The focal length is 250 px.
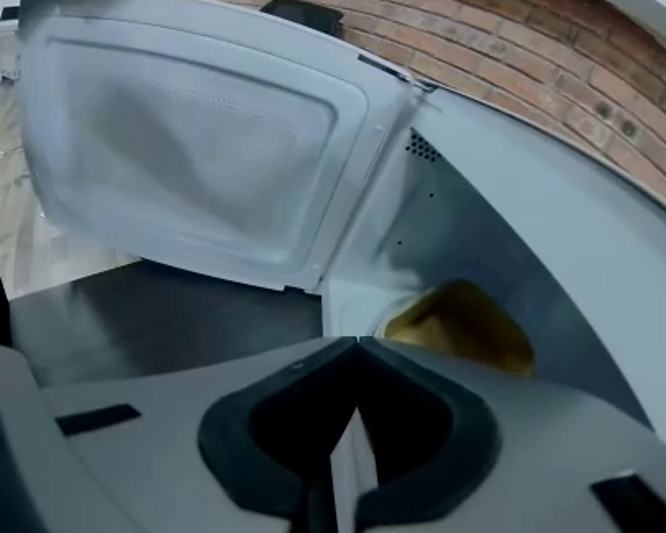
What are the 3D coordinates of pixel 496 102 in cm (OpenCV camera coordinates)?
(38.8, -38.1, 42.7)

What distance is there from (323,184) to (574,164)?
0.572 feet

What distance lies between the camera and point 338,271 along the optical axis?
269 millimetres

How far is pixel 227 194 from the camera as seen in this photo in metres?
0.204

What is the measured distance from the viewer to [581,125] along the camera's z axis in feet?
1.053

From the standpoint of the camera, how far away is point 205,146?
170mm

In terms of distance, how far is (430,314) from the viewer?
24.7 centimetres

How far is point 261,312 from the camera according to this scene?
0.885 feet

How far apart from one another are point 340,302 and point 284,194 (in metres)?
0.124

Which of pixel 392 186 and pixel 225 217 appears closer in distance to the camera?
pixel 392 186

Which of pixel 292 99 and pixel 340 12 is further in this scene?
pixel 340 12

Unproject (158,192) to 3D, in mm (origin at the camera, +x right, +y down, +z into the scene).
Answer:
(-159, -59, 195)

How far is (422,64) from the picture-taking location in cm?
49.7

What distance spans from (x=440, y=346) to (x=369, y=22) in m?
0.871

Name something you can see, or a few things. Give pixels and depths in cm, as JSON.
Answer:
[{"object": "door", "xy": [187, 151], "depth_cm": 17.2}, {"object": "container", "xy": [461, 328], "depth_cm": 24.8}]

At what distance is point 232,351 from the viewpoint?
0.236m

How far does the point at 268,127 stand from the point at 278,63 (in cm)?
4.7
